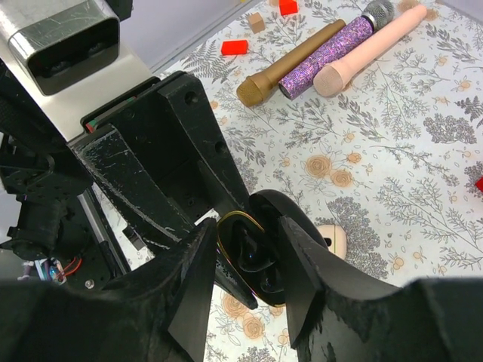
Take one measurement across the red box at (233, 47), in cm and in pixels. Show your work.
Real span ≈ 5.3 cm
Edge pixels: (221, 48), (247, 47)
Apparent span = √((247 - 221)² + (48 - 47)²) = 26 px
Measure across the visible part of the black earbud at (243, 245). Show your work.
Real span ≈ 2.2 cm
Edge pixels: (232, 234), (264, 268)
Apparent span = √((264 - 232)² + (268 - 234)²) = 47 px
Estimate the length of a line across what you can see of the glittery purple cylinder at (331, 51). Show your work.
Real span ≈ 18.9 cm
Edge pixels: (283, 93), (368, 21)
Apparent span = √((368 - 283)² + (93 - 21)²) = 111 px
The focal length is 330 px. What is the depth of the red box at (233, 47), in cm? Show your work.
Depth = focal length × real span / apparent span = 330 × 5.3 / 26 = 67.3 cm
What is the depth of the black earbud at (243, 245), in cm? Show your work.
Depth = focal length × real span / apparent span = 330 × 2.2 / 47 = 15.4 cm
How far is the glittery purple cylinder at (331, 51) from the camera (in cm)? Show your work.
Depth = focal length × real span / apparent span = 330 × 18.9 / 111 = 56.2 cm
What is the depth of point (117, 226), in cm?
55.7
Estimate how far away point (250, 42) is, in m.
0.648
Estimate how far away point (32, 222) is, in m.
0.432
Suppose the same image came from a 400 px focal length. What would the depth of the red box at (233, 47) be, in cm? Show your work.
Depth = focal length × real span / apparent span = 400 × 5.3 / 26 = 81.5 cm
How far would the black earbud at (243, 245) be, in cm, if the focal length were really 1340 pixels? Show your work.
Depth = focal length × real span / apparent span = 1340 × 2.2 / 47 = 62.7 cm
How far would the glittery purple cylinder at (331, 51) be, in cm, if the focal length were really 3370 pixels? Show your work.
Depth = focal length × real span / apparent span = 3370 × 18.9 / 111 = 573.8 cm
